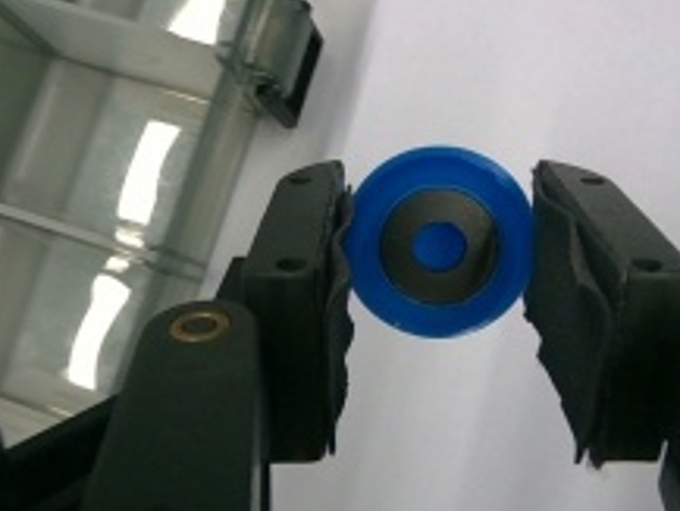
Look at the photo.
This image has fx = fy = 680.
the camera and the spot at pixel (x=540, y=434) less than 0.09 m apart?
No.
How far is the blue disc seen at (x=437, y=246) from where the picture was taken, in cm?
The blue disc seen at (x=437, y=246) sits about 9.5 cm away.
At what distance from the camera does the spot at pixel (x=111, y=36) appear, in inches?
Estimated at 6.7 in.
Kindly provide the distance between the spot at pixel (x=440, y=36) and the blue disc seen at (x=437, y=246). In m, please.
It comes to 0.119 m.
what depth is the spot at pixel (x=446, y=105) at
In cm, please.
I'd say 19.2 cm.
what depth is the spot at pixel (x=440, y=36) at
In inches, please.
About 7.7 in from the camera.
